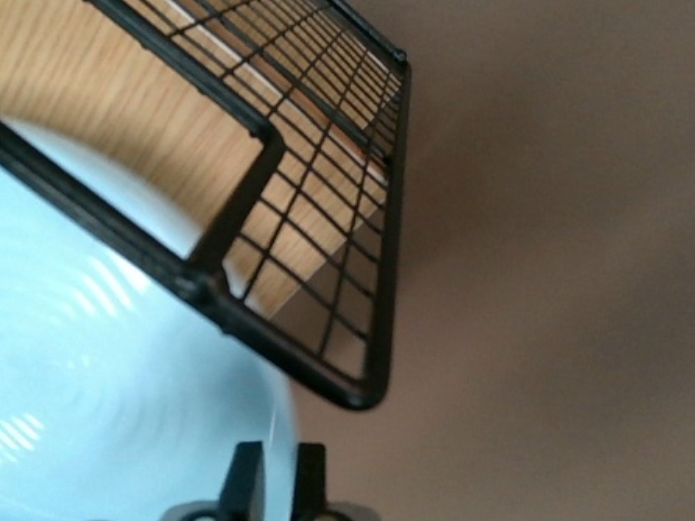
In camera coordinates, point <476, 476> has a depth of 42.4 centimetres.
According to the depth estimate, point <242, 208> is 8.9 centimetres from the camera.
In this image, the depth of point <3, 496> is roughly 19.5 centimetres.
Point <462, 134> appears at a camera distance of 31.1 centimetres.
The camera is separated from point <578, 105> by 29.8 centimetres.
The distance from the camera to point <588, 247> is 33.2 centimetres.
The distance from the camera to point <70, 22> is 14.4 centimetres.
